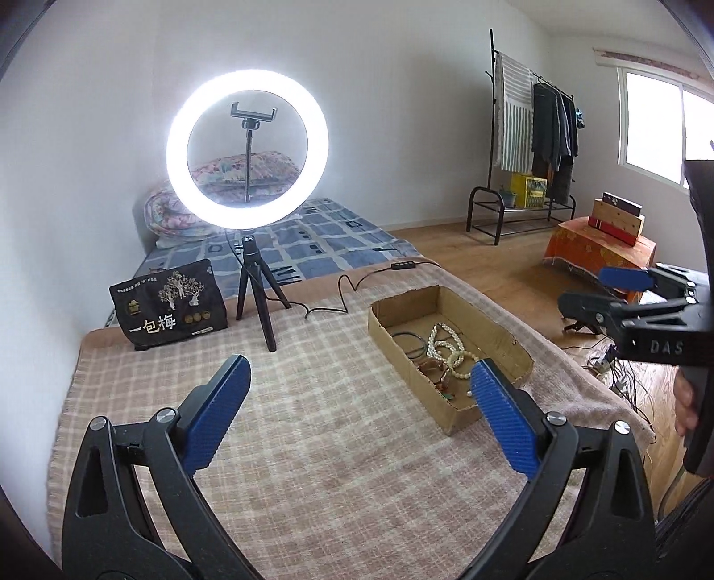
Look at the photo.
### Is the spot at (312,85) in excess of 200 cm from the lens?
No

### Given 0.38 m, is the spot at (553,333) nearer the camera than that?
No

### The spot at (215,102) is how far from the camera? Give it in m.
0.296

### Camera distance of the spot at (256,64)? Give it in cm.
113.3

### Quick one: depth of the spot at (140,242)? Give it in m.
0.900

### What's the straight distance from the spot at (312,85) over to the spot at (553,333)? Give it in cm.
182.1

